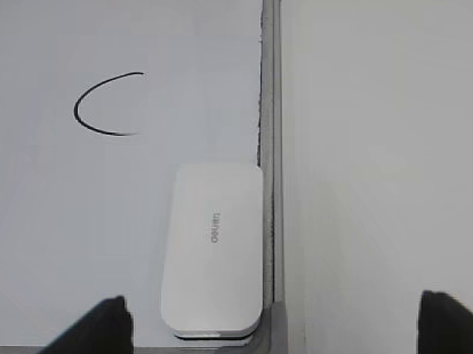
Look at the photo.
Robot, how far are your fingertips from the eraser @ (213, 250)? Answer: 24 centimeters
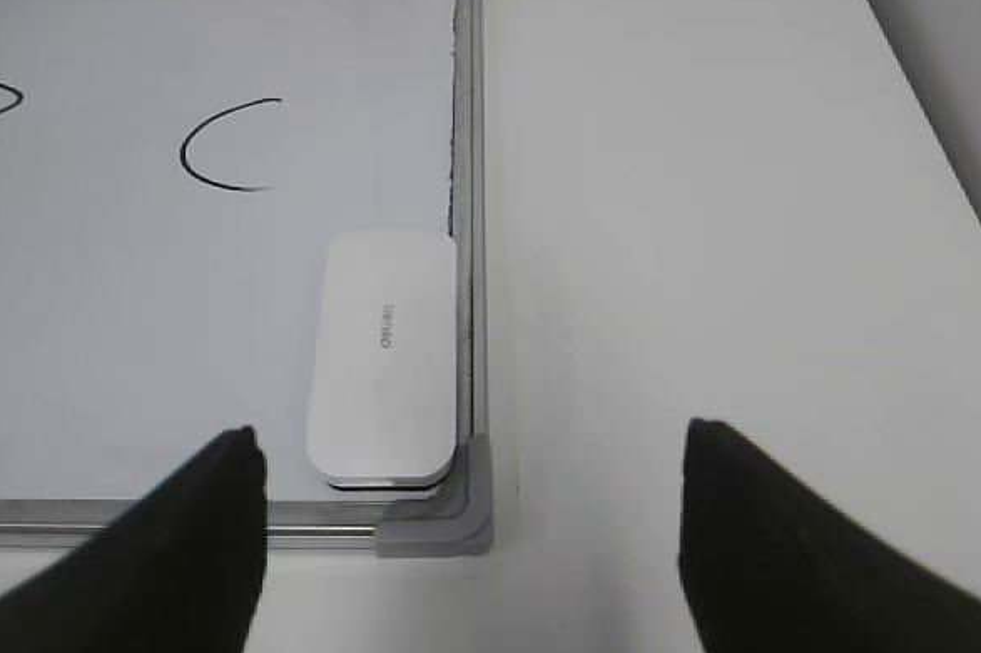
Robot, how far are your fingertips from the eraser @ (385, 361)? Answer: 24 centimeters
